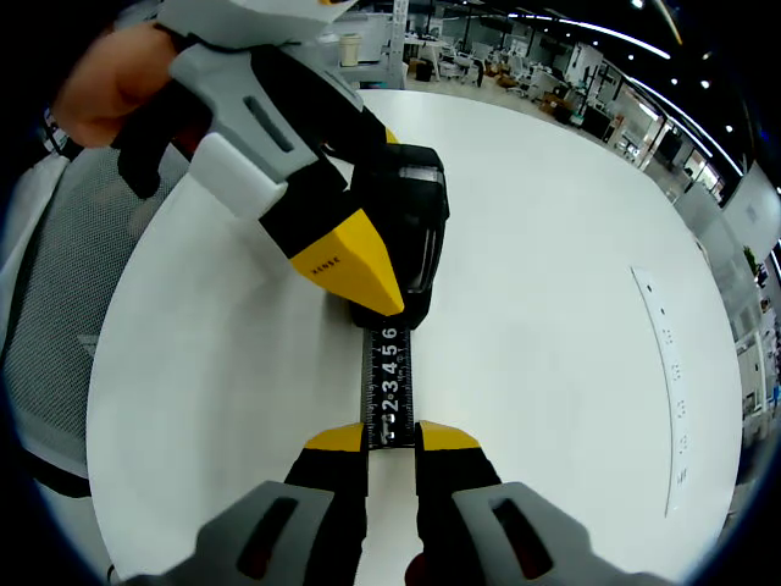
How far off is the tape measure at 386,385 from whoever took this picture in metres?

0.12 metres

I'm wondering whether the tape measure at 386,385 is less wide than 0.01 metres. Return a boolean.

false

